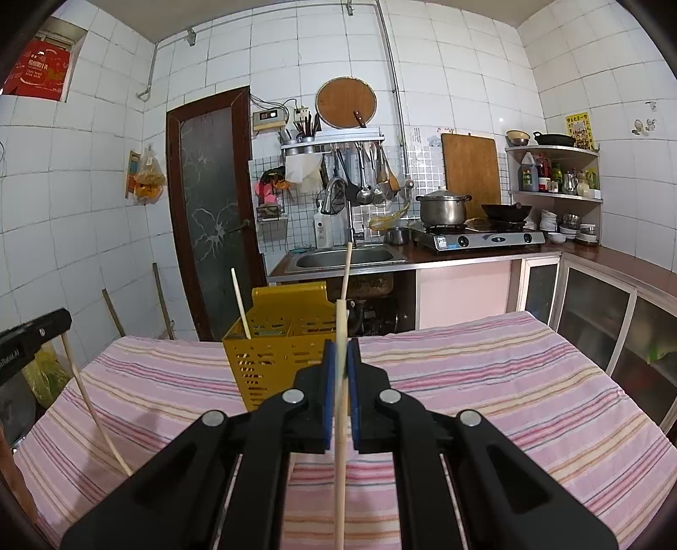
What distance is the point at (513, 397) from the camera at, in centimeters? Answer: The point at (513, 397) appears at a camera distance of 27.9 cm.
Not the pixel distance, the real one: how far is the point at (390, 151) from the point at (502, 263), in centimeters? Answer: The distance separating the point at (390, 151) and the point at (502, 263) is roughly 92.2 cm.
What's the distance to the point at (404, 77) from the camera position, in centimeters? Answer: The point at (404, 77) is at a depth of 130.1 cm.
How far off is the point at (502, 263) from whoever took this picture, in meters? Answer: The depth of the point at (502, 263) is 1.124 m.
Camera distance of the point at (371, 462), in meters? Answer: Relative to the camera, the point at (371, 462) sits at a depth of 0.235 m.
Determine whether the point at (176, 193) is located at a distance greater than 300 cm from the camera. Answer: No
